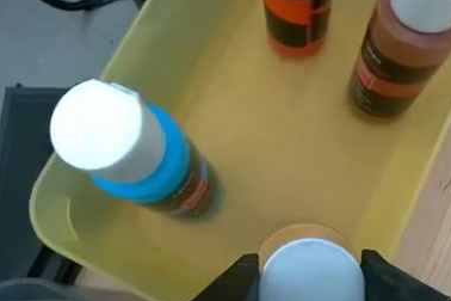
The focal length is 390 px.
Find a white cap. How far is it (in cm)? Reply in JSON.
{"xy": [107, 136], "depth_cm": 10.6}
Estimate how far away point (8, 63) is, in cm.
111.9
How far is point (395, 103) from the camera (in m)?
0.173
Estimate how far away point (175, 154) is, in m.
0.131
